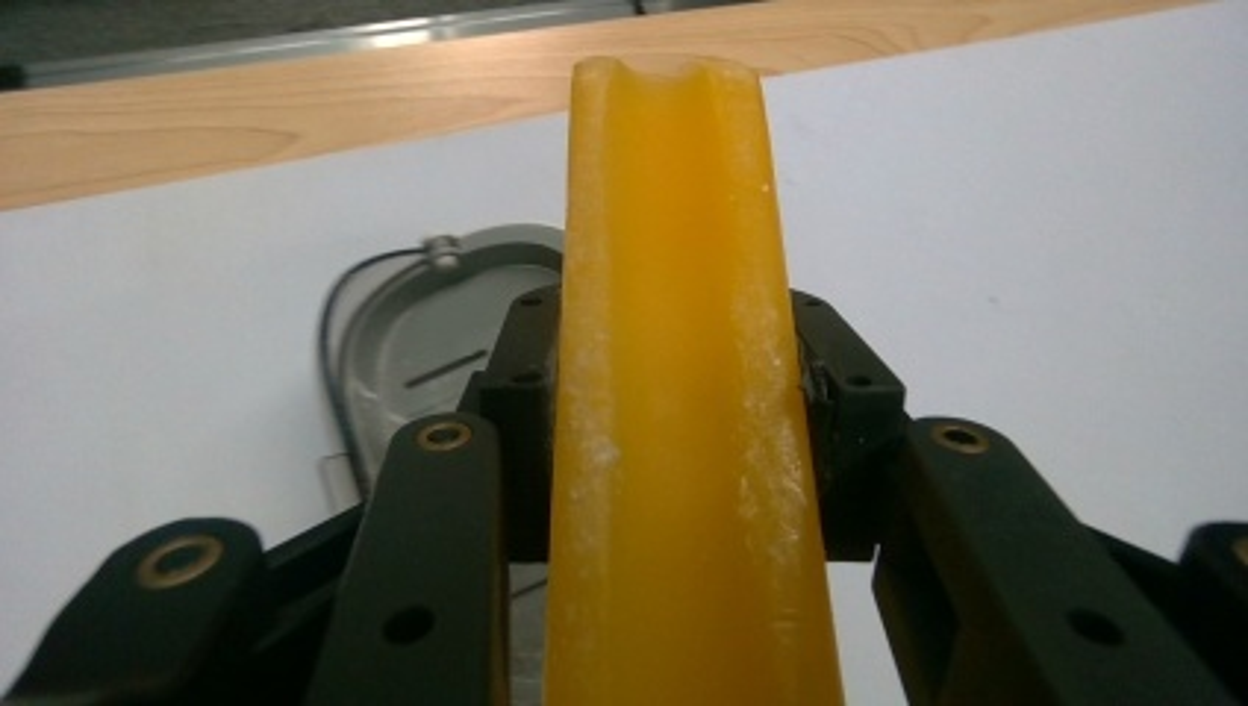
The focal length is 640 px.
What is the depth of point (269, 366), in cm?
20.4
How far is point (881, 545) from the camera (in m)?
0.082
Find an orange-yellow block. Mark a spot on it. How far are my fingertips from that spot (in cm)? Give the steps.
Where the fingertips would meet: at (652, 325), depth ≈ 10.8 cm
Orange-yellow block: at (687, 610), depth ≈ 7.0 cm
Ahead = object depth − fingertip depth = 7.0 − 10.8 = -3.8 cm
Right of the fingertips ≈ 0.2 cm
Down from the fingertips ≈ 3.3 cm
Distance = √(ahead² + right² + down²) = √((-3.8)² + 0.2² + 3.3²) = 5.0 cm
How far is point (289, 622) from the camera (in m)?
0.064
